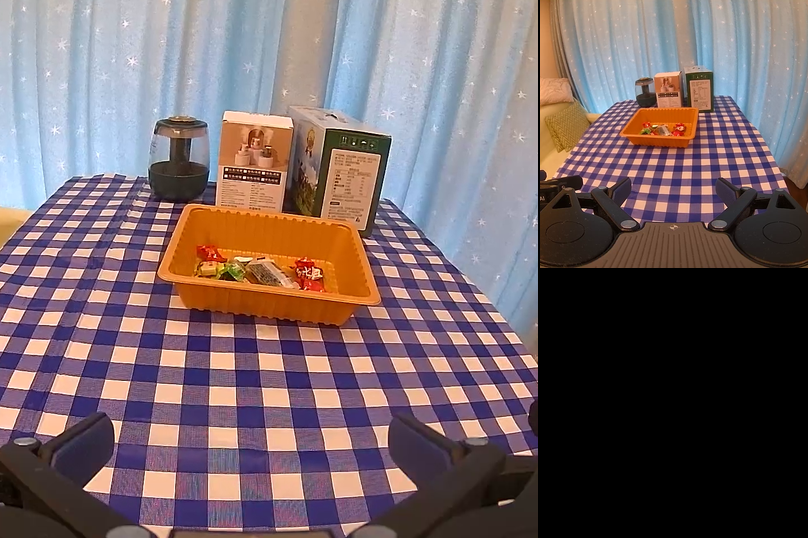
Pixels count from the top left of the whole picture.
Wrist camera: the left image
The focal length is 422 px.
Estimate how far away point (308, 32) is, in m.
0.767
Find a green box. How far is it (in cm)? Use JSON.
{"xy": [340, 169], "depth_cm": 69.3}
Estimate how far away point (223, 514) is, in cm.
32.1
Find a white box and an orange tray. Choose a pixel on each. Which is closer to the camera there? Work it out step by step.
White box: at (256, 168), depth ≈ 76.4 cm
Orange tray: at (207, 295), depth ≈ 51.6 cm
Depths: 51.6 < 76.4
Closer to the camera: orange tray
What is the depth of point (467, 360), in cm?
51.6
